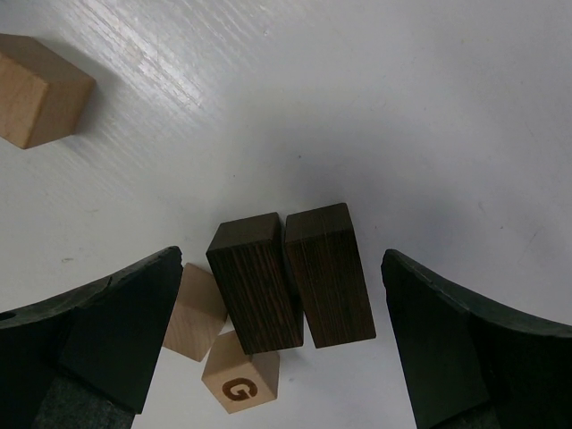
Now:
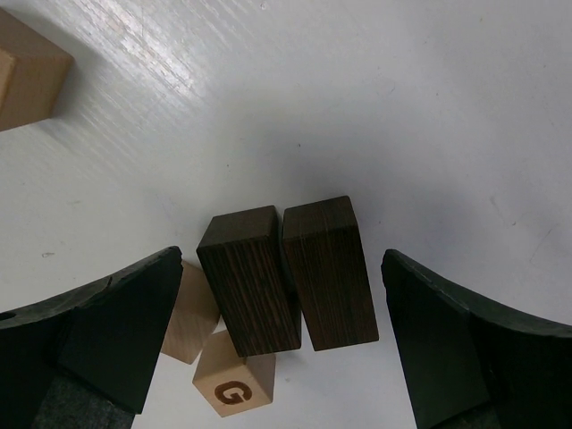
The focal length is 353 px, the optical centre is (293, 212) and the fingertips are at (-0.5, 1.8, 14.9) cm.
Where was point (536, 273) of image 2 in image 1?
[525, 274]
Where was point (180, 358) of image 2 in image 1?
[190, 356]
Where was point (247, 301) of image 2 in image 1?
[252, 301]
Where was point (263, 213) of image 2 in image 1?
[267, 219]
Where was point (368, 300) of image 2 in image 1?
[365, 300]
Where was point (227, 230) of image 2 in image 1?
[233, 234]
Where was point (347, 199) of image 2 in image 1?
[344, 205]
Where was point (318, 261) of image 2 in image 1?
[318, 262]
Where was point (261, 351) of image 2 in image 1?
[265, 349]
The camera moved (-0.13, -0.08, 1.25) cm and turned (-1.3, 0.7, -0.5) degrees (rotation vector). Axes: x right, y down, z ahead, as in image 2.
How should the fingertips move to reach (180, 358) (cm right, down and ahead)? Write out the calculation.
Same point in image 1: (190, 356)
Lens distortion: small
Without the rotation = (190, 356) rotated by (1.3, -0.7, 0.5) degrees = (185, 346)
Disparity in y = 346 - 358 = -12 px
Pixels from centre = 346 - 212 = 134 px
Depth = (focal length * move down - pixels from centre * move ahead) / disparity = (353 * (-0.08) - 134 * 1.25) / (-12) = (-28.24 - 167.5) / (-12) = -195.74 / (-12) = 16.3 cm
Right of the camera = (x - centre x) * depth / focal length = (180 - 293) * 16.3 / 353 = -5.2 cm
Down from the camera = (y - centre y) * depth / focal length = (358 - 212) * 16.3 / 353 = 6.7 cm
From the fingertips = (right, down, depth) - fingertips = (-5.2, 6.7, 16.3) - (-0.5, 1.8, 14.9) = (-4.7, 4.9, 1.4) cm
Would the fingertips close on that exact spot? no
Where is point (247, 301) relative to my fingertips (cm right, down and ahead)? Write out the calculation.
Same point in image 1: (252, 301)
Lens distortion: small
Without the rotation = (252, 301) rotated by (1.3, -0.7, 0.5) degrees = (247, 292)
Disparity in y = 292 - 301 = -9 px, too small to triangulate
Estimated depth: about 14.5 cm
Right of the camera = (x - centre x) * depth / focal length = (247 - 293) * 14.5 / 353 = -1.9 cm
Down from the camera = (y - centre y) * depth / focal length = (301 - 212) * 14.5 / 353 = 3.7 cm
From the fingertips = (right, down, depth) - fingertips = (-1.9, 3.7, 14.5) - (-0.5, 1.8, 14.9) = (-1.4, 1.9, -0.4) cm
Would the fingertips close on that exact spot? yes
